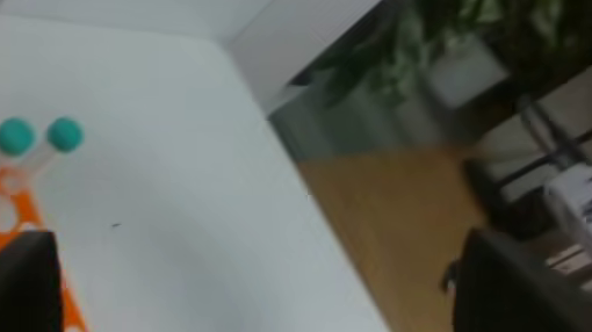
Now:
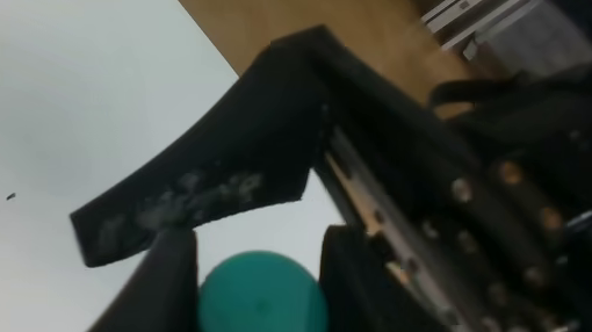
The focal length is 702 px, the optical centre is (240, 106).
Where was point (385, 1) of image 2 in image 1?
hidden
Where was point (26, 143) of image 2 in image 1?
[221, 307]
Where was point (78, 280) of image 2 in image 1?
out of view
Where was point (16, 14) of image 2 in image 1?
[220, 210]
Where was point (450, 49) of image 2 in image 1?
hidden
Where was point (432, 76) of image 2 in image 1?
out of view
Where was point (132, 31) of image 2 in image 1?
[293, 237]
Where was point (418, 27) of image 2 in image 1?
hidden
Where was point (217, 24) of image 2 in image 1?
hidden
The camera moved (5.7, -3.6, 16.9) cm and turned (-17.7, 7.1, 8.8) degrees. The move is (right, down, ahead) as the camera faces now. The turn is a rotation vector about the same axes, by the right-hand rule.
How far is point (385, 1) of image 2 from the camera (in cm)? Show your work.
In image 1: hidden, so can't triangulate
Depth ≈ 333.8 cm
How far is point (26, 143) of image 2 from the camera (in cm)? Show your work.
In image 1: (221, 307)
Lens distortion: small
Corrected for the turn = (221, 307) rotated by (17.7, -7.1, -8.8) degrees = (149, 93)
Parallax in x = 149 - 26 = 123 px
Pixels from centre = 149 - 240 = -91 px
Depth = (focal length × move right - pixels from centre × move ahead) / parallax = (702 × 5.7 - (-91) × 16.9) / 123 = (4001.4 - (-1537.9)) / 123 = 5539.3 / 123 = 45.0 cm
